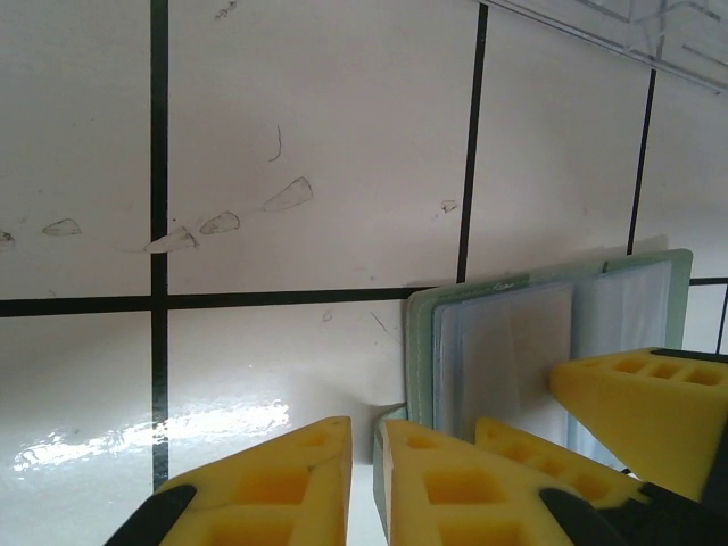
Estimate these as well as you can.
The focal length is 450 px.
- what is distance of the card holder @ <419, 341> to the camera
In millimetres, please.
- Roughly 153 millimetres from the viewpoint.
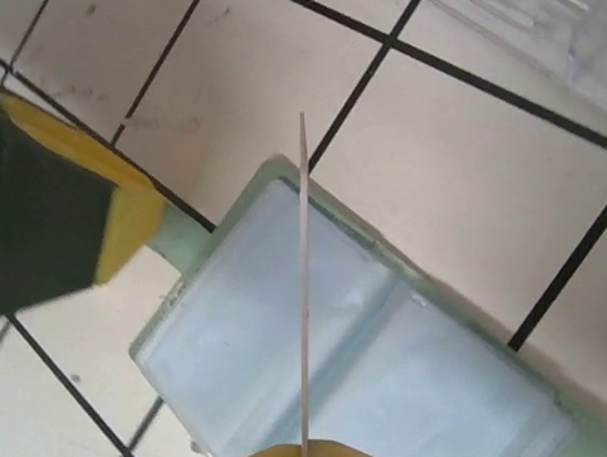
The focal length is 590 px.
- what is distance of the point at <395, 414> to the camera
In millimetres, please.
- Roughly 198 millimetres from the viewpoint.
